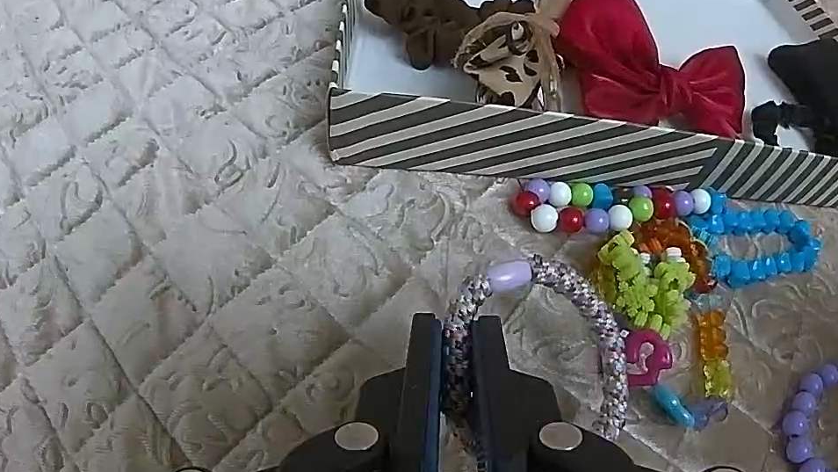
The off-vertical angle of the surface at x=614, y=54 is 49°.
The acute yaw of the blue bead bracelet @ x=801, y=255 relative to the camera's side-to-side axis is 10°.
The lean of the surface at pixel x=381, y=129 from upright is 1°.
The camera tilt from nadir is 36°.
